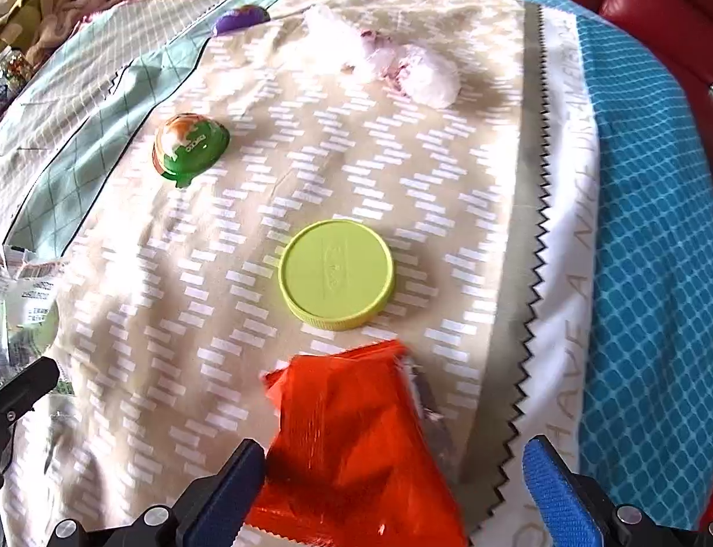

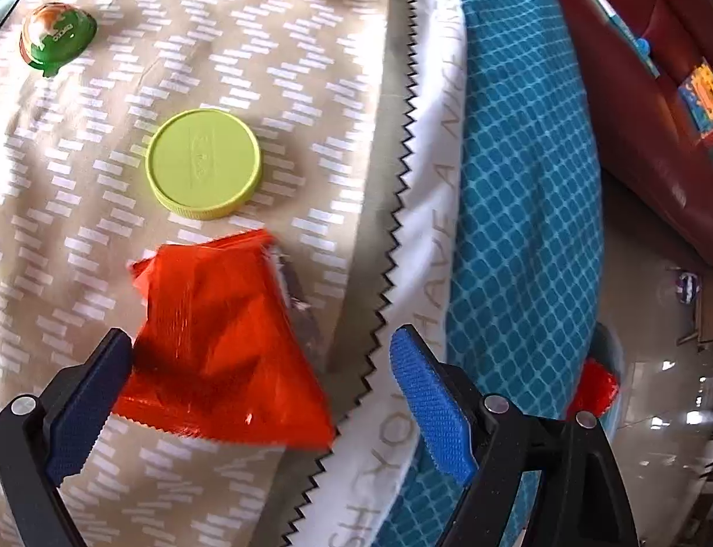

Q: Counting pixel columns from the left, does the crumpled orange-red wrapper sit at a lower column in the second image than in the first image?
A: Yes.
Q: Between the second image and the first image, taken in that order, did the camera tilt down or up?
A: Up.
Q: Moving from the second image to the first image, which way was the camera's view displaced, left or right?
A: Left.
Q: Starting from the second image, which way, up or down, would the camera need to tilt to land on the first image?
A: Up.
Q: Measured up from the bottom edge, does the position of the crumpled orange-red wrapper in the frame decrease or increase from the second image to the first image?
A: Decrease.
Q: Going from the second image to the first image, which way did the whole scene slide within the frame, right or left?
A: Right.
